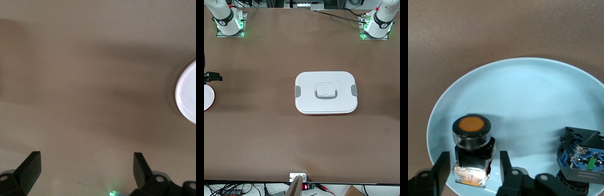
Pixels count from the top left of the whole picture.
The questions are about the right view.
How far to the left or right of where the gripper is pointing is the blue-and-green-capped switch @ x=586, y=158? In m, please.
Approximately 0.095 m right.
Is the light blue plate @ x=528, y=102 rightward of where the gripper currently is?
yes
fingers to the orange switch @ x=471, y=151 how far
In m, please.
The gap is 0.025 m.
